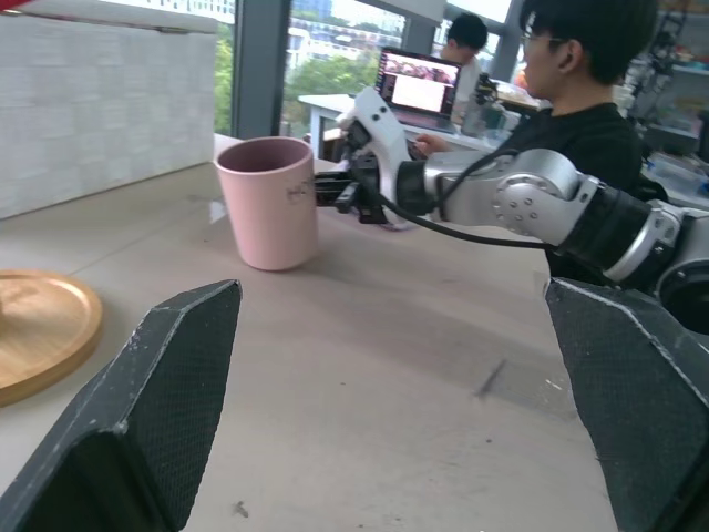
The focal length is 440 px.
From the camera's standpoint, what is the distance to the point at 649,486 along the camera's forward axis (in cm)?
6.4

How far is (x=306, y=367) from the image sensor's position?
0.29 meters

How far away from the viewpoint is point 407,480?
23.0 cm

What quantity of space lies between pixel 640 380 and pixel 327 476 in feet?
0.62

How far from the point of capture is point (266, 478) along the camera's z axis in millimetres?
216

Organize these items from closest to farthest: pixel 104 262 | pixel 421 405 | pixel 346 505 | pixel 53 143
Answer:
pixel 346 505, pixel 421 405, pixel 104 262, pixel 53 143

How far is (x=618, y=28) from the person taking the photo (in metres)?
0.77

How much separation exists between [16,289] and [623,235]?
1.376ft

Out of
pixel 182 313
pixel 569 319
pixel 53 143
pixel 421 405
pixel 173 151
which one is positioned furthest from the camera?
pixel 173 151

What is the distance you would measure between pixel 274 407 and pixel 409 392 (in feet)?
0.29

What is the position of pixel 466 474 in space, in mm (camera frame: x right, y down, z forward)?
(62, 115, 240)

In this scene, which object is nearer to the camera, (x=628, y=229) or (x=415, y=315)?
(x=628, y=229)

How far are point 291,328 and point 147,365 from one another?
0.868 feet

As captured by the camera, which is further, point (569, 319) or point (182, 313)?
point (569, 319)

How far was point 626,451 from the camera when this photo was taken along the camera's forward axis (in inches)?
2.80

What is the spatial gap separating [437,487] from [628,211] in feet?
0.74

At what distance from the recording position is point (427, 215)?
0.39m

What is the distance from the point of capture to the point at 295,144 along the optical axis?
39.1cm

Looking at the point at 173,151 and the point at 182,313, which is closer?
the point at 182,313

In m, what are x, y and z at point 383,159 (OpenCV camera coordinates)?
(0.025, -0.095, 0.383)

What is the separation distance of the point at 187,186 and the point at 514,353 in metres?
0.41

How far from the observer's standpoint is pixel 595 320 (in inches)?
3.18

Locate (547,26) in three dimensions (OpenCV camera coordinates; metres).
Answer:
(0.355, -0.447, 0.798)
